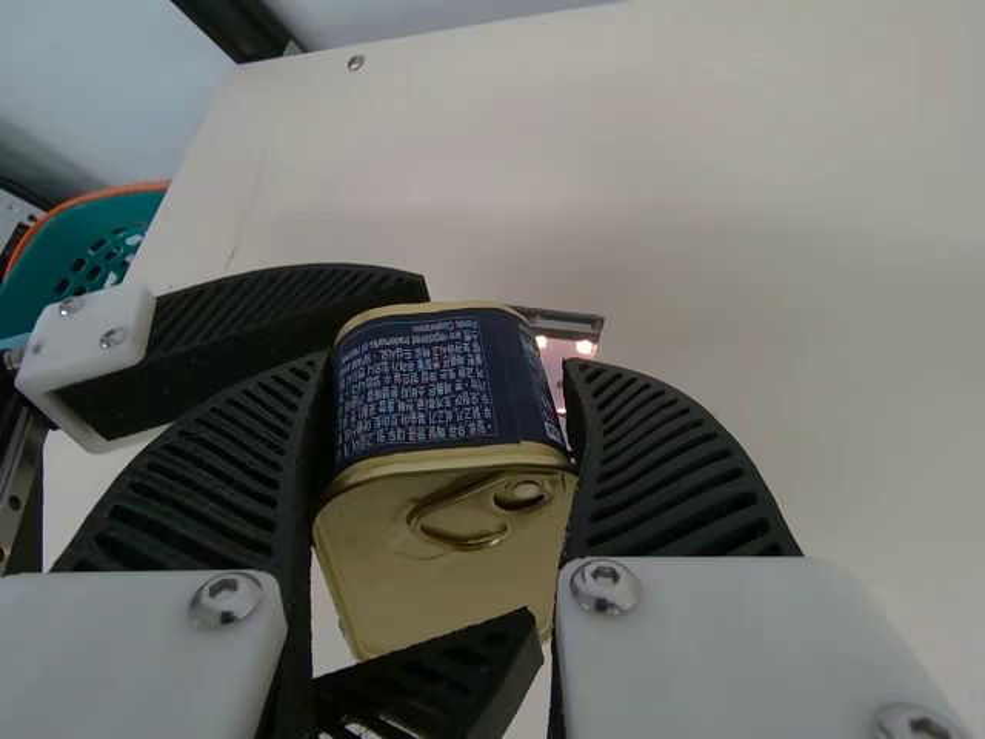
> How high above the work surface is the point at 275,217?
About 0.000 metres
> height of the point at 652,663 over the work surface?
About 0.189 metres
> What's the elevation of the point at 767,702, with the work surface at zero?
About 0.187 metres
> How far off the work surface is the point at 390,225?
About 0.000 metres
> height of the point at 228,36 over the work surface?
About 0.020 metres
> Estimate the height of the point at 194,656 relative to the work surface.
About 0.209 metres
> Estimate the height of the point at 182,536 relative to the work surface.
About 0.200 metres
